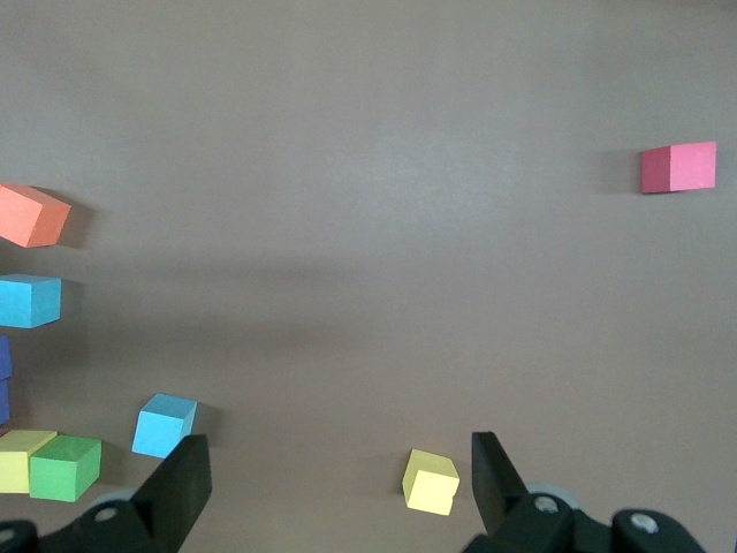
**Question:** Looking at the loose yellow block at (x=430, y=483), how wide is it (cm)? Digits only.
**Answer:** 7.8

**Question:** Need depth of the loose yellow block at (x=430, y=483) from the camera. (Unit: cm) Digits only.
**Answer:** 62.4

